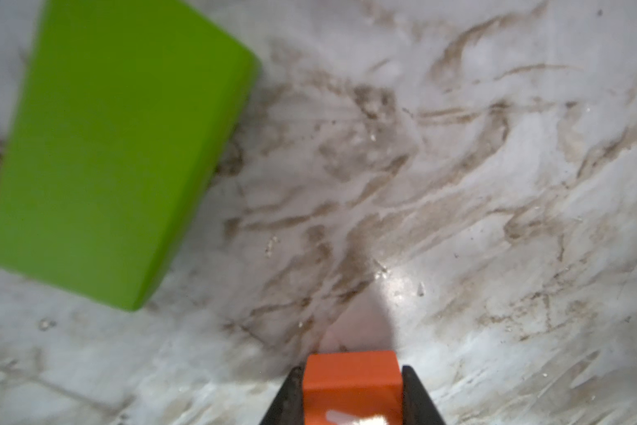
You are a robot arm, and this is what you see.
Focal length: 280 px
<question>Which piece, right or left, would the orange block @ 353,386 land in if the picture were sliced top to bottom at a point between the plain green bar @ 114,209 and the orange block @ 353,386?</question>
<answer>right</answer>
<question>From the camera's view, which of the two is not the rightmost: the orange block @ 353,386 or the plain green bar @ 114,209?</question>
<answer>the plain green bar</answer>
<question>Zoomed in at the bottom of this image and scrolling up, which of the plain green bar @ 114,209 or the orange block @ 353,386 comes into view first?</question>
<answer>the orange block</answer>
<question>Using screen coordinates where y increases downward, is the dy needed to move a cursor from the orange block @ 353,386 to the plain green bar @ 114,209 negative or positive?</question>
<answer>negative</answer>
